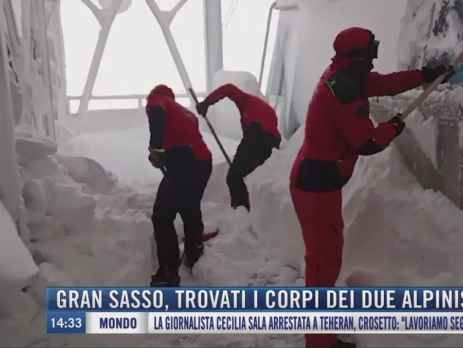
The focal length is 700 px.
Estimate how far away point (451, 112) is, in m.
4.491
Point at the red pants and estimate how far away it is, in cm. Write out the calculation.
Pixel: (320, 243)
Endpoints: (318, 193), (325, 346)
Apparent span = √((325 − 318)² + (346 − 193)²) = 153 px
Physical span ≈ 92.7 cm
Distance = focal length × physical span ÷ apparent span = 700 × 92.7 ÷ 153 = 424.1 cm
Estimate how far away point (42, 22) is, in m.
6.515
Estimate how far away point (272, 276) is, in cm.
499.8
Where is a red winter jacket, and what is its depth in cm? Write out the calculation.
Pixel: (344, 126)
Endpoints: (301, 188), (379, 73)
Apparent span = √((379 − 301)² + (188 − 73)²) = 139 px
Physical span ≈ 83.0 cm
Distance = focal length × physical span ÷ apparent span = 700 × 83.0 ÷ 139 = 418.0 cm
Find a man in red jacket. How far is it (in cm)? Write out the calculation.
Pixel: (177, 183)
Endpoints: (170, 88), (179, 283)
Apparent span = √((179 − 170)² + (283 − 88)²) = 195 px
Physical span ≈ 137.9 cm
Distance = focal length × physical span ÷ apparent span = 700 × 137.9 ÷ 195 = 495.0 cm
